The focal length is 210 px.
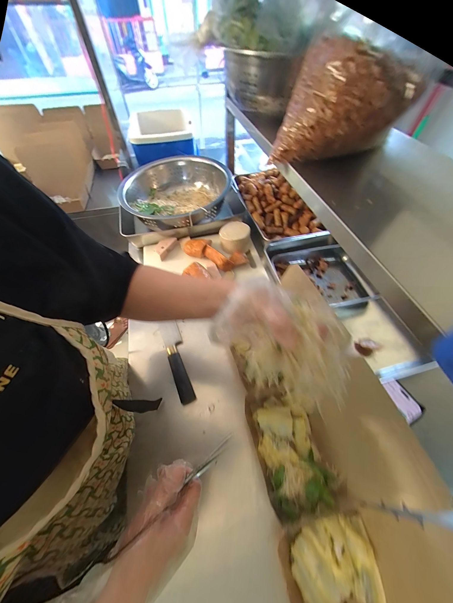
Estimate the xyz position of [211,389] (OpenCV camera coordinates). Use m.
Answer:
(-0.045, 0.258, 0.623)

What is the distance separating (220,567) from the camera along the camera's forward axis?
105.2 centimetres

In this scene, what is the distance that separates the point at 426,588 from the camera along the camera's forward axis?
0.31m

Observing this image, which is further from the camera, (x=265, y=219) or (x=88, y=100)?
(x=88, y=100)

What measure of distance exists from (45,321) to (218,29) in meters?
0.67

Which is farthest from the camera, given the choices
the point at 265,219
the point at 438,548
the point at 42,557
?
the point at 265,219

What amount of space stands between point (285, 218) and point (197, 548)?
5.427 ft

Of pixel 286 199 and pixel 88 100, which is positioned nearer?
pixel 286 199

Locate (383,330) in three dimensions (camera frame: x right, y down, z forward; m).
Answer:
(0.380, 0.070, 0.515)

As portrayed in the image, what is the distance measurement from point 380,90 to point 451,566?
2.244 feet

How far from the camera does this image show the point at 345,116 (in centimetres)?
31.5

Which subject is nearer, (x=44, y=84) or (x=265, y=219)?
(x=265, y=219)

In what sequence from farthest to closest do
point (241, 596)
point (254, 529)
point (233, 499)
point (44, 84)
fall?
point (44, 84) > point (233, 499) > point (254, 529) > point (241, 596)

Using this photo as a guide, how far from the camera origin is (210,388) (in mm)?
624

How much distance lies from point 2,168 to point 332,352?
0.32 metres

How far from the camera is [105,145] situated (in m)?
1.03

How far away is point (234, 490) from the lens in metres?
1.29

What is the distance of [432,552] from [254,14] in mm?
985

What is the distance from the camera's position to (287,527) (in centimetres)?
29.9

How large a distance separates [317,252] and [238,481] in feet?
4.69

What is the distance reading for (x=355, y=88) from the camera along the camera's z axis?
29.3 cm

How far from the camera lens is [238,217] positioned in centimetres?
68.7

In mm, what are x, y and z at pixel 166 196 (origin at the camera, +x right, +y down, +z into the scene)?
(-229, -400, 810)
